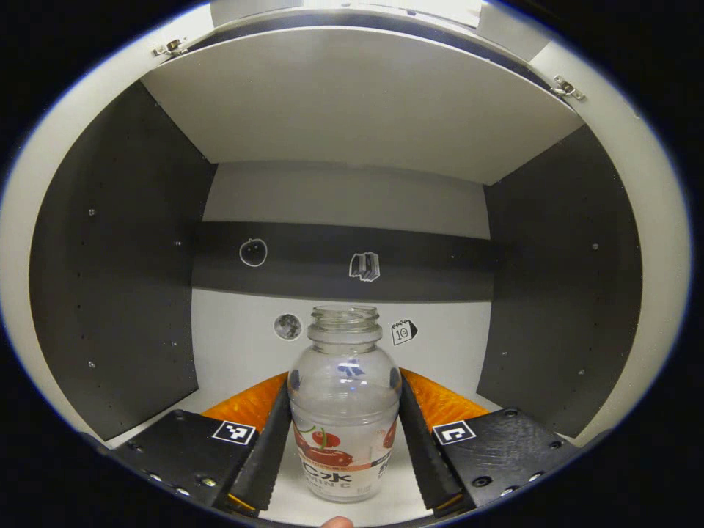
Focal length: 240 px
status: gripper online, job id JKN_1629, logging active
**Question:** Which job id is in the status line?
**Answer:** Job id JKN_1629

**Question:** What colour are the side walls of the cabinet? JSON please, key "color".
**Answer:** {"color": "dark grey"}

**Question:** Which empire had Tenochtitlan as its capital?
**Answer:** Tenochtitlan was the capital of the Aztec Empire.

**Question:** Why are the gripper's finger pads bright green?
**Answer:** They aren't green; the coloured parts of the gripper fingers are orange.

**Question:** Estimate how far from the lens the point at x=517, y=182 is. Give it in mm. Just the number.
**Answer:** 268

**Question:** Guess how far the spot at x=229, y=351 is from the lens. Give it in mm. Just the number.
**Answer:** 289

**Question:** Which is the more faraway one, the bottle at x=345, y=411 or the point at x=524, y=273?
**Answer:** point at x=524, y=273

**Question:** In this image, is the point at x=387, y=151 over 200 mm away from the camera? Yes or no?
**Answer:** Yes

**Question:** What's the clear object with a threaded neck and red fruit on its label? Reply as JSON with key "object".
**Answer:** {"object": "plastic bottle"}

